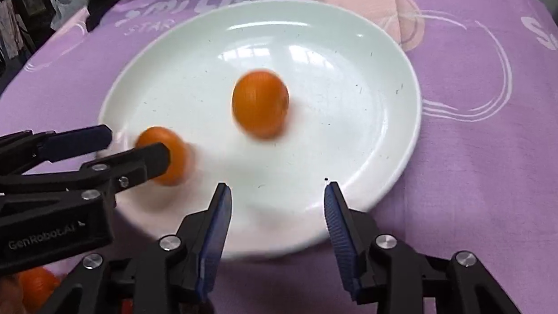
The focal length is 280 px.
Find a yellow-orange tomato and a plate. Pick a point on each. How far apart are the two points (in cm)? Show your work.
Yellow-orange tomato: at (259, 101), depth ≈ 18.1 cm
Plate: at (354, 113), depth ≈ 20.1 cm
Difference across the image ≈ 6.9 cm
Depth difference = 20.1 − 18.1 = 2.0 cm
Distance = √(difference across the image² + depth difference²) = √(6.9² + 2.0²) = 7.2 cm
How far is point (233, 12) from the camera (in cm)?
27.9
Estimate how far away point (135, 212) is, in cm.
14.6
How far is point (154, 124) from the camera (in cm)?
22.3
